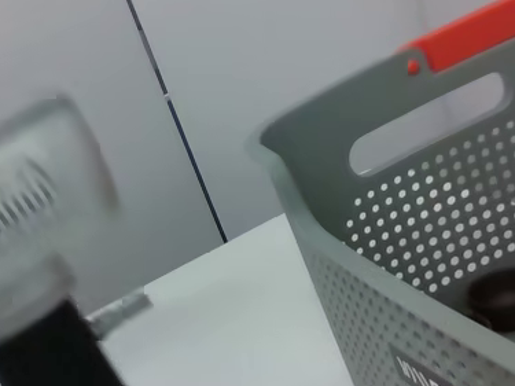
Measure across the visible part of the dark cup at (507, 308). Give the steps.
True size ≈ 4.5 cm
Edge pixels: (502, 268), (511, 332)
Apparent size = √((511 − 502)² + (332 − 268)²) = 65 px
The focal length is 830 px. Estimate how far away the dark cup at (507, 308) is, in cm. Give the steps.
Depth = focal length × true size / apparent size = 830 × 4.5 / 65 = 57.5 cm
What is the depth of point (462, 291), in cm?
56.9
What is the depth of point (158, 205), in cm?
93.4
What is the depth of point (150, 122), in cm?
90.0
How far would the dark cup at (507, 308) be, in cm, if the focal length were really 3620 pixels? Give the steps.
Depth = focal length × true size / apparent size = 3620 × 4.5 / 65 = 250.6 cm
